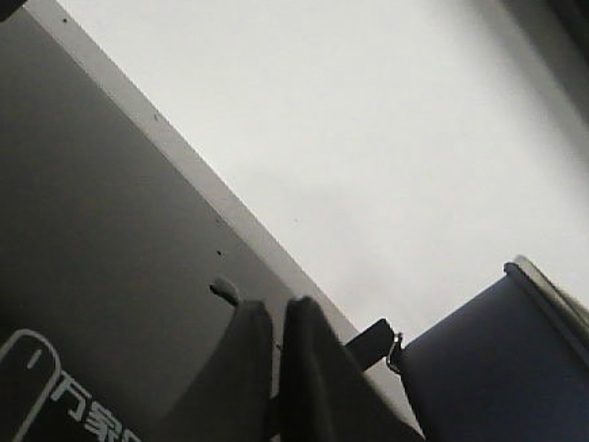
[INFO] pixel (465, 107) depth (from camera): 22.8 inches
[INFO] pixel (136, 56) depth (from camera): 21.1 inches
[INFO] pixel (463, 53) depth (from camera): 22.0 inches
